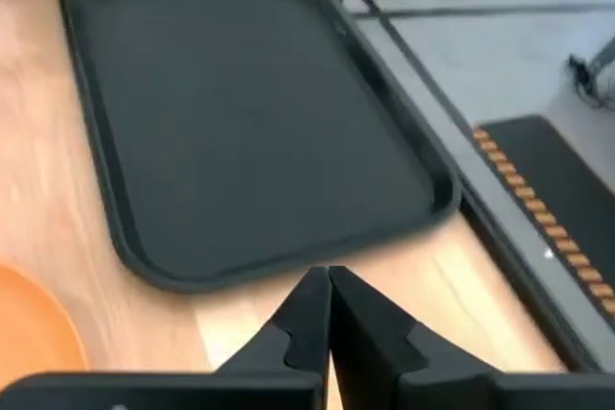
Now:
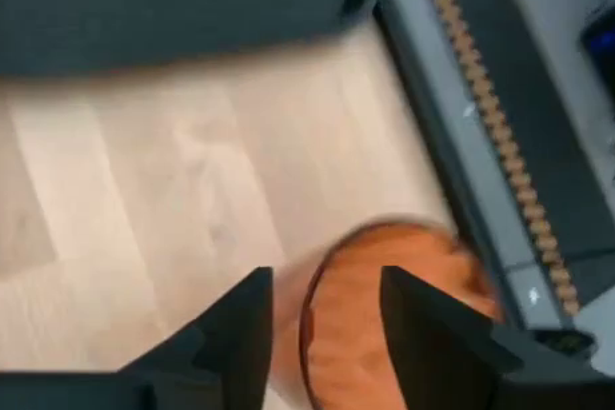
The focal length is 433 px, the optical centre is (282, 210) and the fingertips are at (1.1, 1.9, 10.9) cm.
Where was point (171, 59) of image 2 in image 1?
[306, 262]
